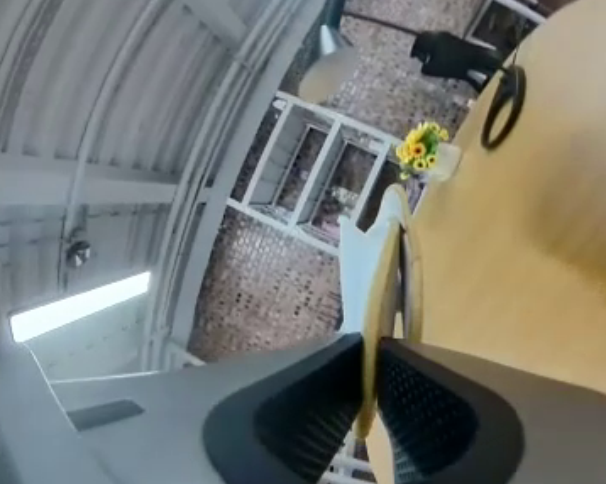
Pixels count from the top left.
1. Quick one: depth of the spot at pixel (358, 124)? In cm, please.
196.1 cm
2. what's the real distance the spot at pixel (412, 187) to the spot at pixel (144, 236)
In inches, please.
120.7 in
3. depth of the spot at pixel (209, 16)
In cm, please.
201.7 cm
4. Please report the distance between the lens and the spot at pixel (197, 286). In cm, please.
341.9 cm
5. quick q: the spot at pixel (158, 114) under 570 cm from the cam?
yes
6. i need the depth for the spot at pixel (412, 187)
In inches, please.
74.8 in
